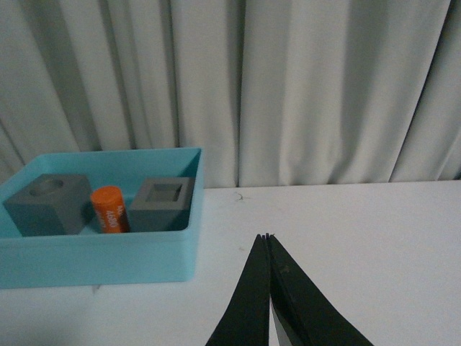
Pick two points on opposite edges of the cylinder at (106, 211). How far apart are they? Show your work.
Actual size ≈ 4.3 cm
Edge pixels: (96, 214), (124, 207)
Size in the image = √((124 − 96)² + (214 − 207)²) = 29 px
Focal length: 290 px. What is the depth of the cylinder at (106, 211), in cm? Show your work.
Distance from the camera = focal length × actual size / size in the image = 290 × 4.3 / 29 = 43.0 cm
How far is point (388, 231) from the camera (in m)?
0.490
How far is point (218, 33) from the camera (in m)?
0.455
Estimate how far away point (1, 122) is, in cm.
52.8
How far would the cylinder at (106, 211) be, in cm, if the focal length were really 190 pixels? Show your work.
Distance from the camera = focal length × actual size / size in the image = 190 × 4.3 / 29 = 28.2 cm
